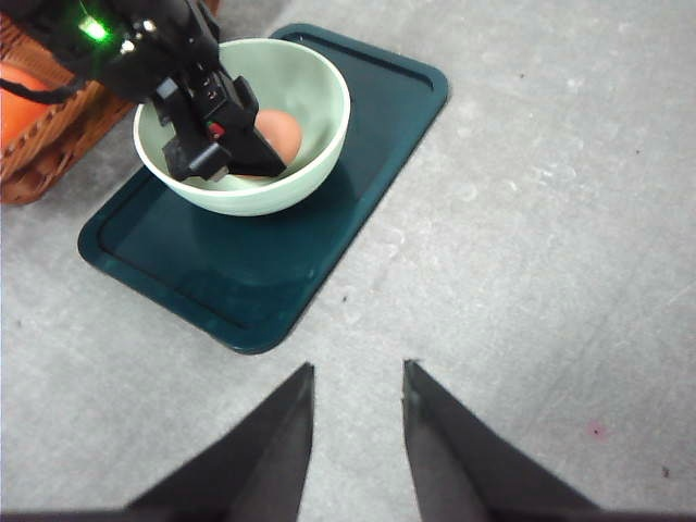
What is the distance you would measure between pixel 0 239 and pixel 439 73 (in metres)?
0.34

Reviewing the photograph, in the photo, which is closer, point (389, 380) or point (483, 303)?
point (389, 380)

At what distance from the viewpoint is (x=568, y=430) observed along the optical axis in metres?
0.27

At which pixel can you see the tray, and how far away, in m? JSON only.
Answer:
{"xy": [265, 252], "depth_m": 0.324}

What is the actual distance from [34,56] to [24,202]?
15.7cm

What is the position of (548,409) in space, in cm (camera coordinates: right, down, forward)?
(10.6, 8.3, 27.4)

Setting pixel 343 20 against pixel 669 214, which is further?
pixel 343 20

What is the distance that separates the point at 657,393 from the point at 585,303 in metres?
0.06

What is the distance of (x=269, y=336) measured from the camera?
0.29 metres

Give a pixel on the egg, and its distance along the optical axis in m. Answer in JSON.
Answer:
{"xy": [277, 135], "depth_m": 0.329}

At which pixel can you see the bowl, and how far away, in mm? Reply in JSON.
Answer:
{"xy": [311, 94], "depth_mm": 341}

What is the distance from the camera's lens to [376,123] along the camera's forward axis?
375 mm

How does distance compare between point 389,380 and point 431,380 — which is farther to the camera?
point 389,380

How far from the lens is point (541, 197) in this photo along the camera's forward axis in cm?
34.2

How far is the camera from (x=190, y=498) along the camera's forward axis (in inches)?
2.72

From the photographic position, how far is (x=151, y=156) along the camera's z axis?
298 millimetres

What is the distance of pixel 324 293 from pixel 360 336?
37 mm

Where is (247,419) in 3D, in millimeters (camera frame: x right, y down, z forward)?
(-21, 30, 94)

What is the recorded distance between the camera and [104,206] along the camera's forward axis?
1.127 feet

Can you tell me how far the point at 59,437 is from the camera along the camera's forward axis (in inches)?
10.84
